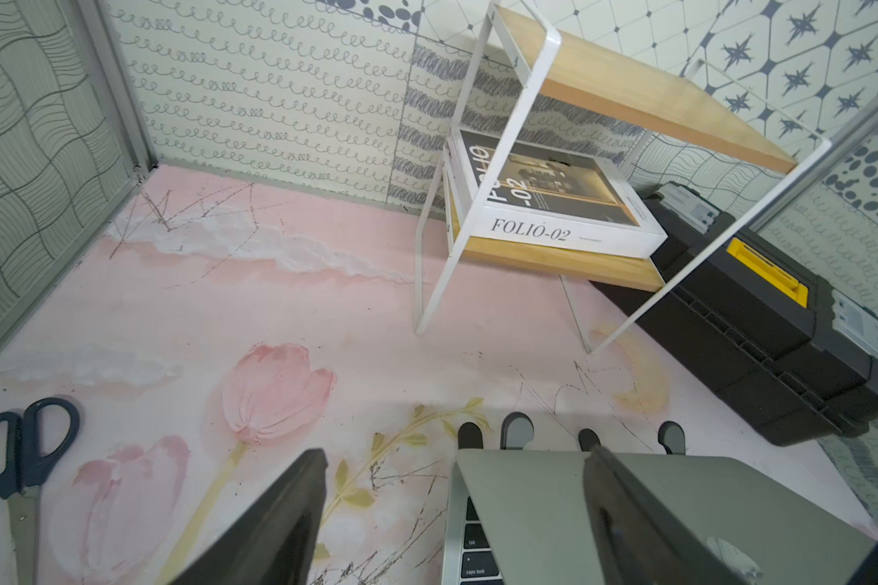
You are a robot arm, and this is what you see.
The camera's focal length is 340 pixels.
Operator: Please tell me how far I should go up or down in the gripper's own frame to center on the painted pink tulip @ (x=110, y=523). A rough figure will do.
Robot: 0.21 m down.
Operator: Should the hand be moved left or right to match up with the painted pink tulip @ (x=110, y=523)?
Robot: Left.
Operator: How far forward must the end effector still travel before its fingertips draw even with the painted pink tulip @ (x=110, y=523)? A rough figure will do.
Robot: About 0.10 m.
